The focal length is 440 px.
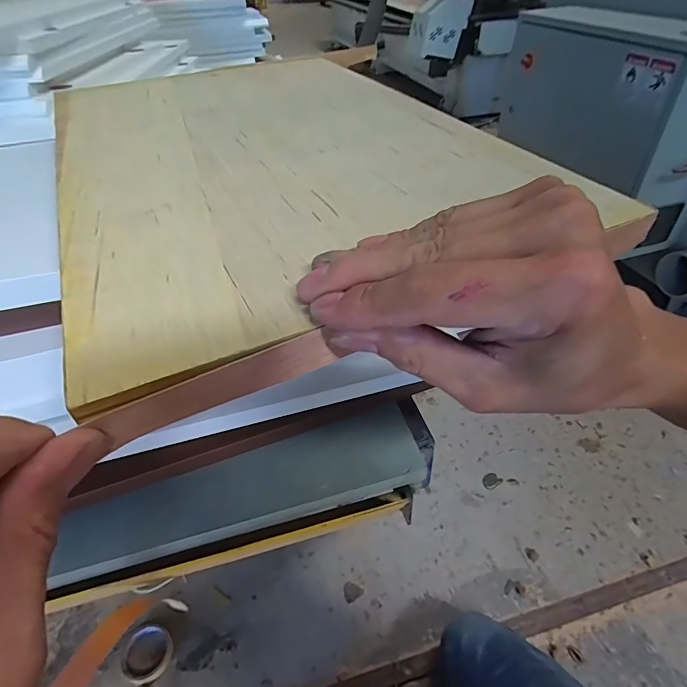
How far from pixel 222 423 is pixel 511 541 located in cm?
79.6

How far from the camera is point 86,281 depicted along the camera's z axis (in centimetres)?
19.3

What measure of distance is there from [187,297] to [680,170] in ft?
4.81

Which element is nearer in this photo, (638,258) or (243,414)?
(243,414)

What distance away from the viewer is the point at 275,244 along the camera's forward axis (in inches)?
8.39

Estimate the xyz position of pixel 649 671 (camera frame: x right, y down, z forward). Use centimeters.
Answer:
(51.4, 55.0, 72.6)

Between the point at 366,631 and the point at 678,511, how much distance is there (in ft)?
2.29

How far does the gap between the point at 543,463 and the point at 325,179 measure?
3.191 feet

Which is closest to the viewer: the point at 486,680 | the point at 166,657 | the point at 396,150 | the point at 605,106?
the point at 396,150

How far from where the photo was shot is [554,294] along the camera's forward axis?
0.416 ft

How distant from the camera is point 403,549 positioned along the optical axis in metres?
0.90

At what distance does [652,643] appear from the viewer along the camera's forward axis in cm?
75.4

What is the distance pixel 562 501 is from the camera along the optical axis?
0.95 metres

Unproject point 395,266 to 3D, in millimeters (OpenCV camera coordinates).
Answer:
(19, -28, 158)

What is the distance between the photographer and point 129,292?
188 mm

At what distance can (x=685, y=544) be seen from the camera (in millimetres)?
868

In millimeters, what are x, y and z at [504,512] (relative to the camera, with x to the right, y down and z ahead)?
(349, 367, 943)

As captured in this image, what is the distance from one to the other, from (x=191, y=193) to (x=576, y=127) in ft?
5.03

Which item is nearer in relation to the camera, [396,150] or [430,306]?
[430,306]

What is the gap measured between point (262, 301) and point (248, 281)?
0.054ft

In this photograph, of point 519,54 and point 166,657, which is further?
point 519,54

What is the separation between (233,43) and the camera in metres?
1.26

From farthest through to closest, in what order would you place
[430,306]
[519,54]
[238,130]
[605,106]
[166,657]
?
[519,54] → [605,106] → [166,657] → [238,130] → [430,306]
